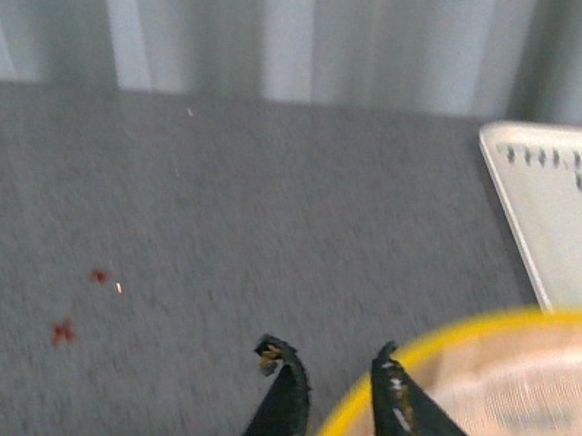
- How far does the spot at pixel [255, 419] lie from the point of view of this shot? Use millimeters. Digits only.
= 80
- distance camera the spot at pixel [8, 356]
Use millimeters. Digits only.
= 270
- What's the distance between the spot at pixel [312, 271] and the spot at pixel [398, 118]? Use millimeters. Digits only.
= 284
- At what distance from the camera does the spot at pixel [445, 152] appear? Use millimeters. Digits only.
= 512
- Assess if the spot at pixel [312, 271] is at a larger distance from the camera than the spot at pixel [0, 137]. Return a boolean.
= False
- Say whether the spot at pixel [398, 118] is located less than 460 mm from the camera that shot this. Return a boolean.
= False
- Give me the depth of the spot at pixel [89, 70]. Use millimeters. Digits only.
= 601
